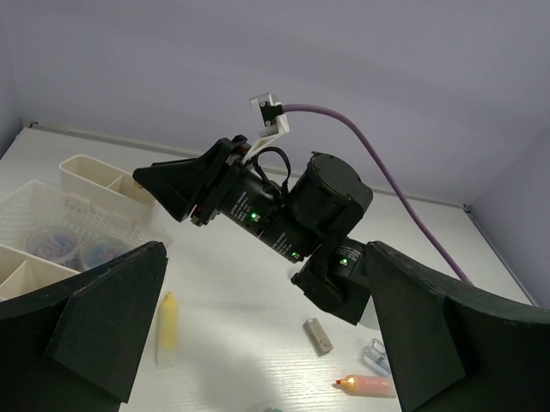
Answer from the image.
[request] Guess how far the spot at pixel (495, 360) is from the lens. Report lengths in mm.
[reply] Along the camera's viewing axis, the spot at pixel (495, 360) is 61 mm out.
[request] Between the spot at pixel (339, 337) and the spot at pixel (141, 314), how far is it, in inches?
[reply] The distance from the spot at pixel (141, 314) to the spot at pixel (339, 337) is 18.3 in.
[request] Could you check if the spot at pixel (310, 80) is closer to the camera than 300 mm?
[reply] no
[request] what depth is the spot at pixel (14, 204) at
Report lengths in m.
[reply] The spot at pixel (14, 204) sits 0.410 m from the camera.
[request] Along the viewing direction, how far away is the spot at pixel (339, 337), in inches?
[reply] The camera sees the spot at pixel (339, 337) at a depth of 21.0 in.
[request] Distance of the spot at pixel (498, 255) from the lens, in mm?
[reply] The distance between the lens and the spot at pixel (498, 255) is 874 mm.
